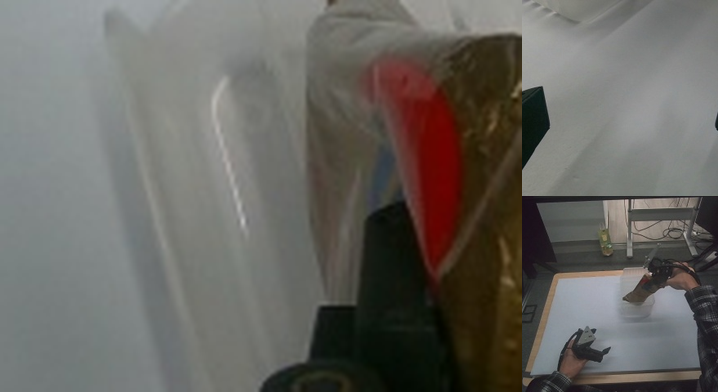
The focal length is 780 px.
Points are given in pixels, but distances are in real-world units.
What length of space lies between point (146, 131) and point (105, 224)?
0.035 metres

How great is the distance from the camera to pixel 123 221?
279mm

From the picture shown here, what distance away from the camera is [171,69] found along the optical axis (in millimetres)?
288

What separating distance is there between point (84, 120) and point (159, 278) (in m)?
0.061

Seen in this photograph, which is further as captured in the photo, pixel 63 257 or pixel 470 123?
pixel 63 257

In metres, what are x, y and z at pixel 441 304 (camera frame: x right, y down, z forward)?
(0.019, 0.012, 0.082)

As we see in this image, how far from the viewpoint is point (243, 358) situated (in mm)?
266

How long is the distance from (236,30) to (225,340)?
0.361 feet

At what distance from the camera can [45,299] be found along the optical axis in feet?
0.904

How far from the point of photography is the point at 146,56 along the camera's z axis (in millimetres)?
289

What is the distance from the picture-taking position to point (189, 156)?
0.922 ft

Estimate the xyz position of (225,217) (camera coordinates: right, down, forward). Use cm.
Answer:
(-1.1, 0.8, 27.6)

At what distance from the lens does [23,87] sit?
289 mm

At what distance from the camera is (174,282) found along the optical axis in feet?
0.895

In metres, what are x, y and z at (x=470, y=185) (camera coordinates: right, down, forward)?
(0.022, -0.001, 0.081)

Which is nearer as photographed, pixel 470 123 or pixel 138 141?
pixel 470 123

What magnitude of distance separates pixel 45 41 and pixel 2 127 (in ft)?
0.111

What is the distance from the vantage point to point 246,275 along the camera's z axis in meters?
0.271
